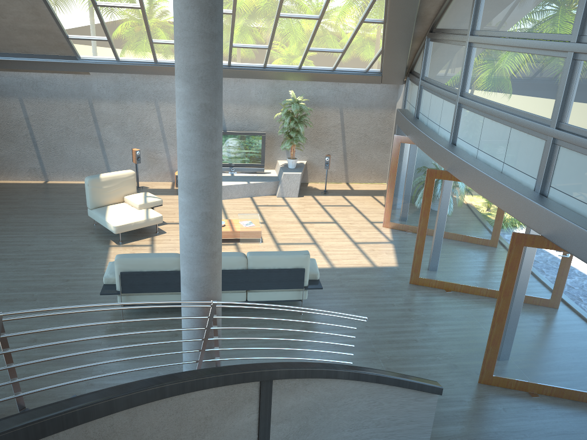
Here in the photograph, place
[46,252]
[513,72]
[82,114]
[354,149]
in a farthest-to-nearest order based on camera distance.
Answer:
[354,149]
[82,114]
[46,252]
[513,72]

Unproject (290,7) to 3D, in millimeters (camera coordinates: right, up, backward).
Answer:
(-44, 3626, -8679)

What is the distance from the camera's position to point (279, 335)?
684 cm

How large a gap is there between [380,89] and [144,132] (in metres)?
5.95

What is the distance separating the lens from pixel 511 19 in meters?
6.45

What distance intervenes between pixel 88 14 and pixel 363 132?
7.06m

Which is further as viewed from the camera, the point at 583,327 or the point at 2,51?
the point at 2,51

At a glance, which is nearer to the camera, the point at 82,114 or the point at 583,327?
the point at 583,327

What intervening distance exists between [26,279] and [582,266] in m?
7.62

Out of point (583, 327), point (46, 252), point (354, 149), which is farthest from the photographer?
point (354, 149)

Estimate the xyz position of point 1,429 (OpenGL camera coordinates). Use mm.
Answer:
(-992, -712, -1727)

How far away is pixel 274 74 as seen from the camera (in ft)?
36.9

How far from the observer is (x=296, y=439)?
3845 millimetres

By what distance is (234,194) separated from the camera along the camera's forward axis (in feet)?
39.1

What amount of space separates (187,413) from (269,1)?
736 centimetres

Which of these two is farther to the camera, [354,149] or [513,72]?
[354,149]

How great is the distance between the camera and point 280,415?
11.9 feet

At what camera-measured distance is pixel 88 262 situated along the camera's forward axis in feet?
28.0

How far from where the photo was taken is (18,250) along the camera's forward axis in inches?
346

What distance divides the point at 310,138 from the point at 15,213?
6.94 metres

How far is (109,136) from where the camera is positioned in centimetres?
1224

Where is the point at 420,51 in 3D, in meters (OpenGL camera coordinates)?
(2.62, 3.47, -10.47)

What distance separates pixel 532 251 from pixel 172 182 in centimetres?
939
